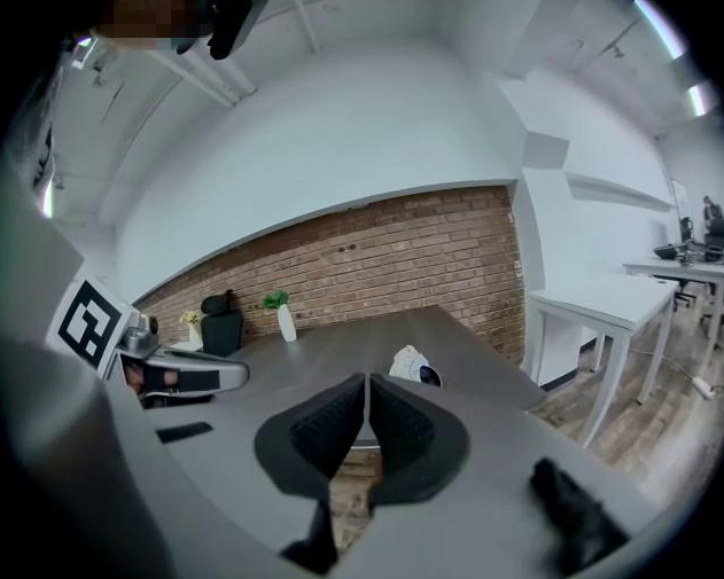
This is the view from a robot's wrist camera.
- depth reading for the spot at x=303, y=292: 113.0 cm
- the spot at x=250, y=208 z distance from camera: 96.6 cm
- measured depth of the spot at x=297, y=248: 109.8 cm
